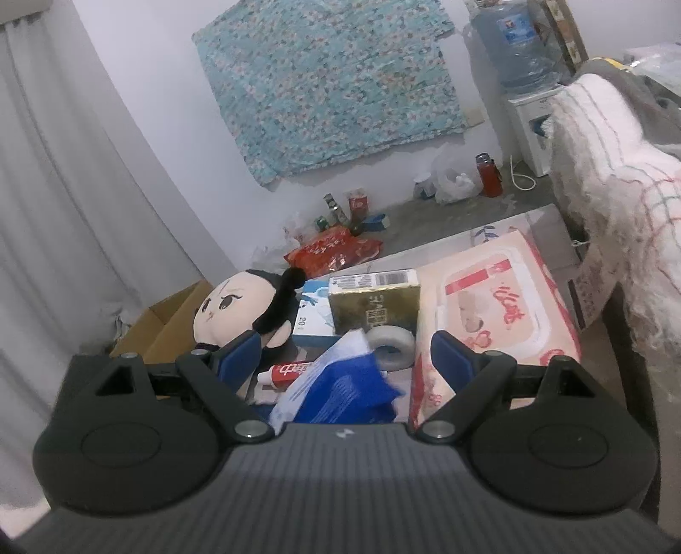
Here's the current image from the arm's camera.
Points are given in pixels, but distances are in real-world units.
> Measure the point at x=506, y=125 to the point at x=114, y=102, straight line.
2.13 metres.
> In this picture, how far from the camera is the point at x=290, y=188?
1.93 metres.
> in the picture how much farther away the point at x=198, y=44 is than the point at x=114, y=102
0.27 metres.
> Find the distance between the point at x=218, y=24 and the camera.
1.33 metres.
